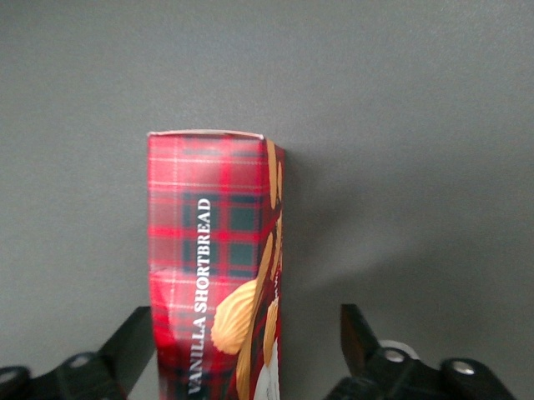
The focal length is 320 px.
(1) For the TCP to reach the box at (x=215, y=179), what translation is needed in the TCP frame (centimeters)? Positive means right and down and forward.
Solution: (-0.5, -6.9, -4.9)
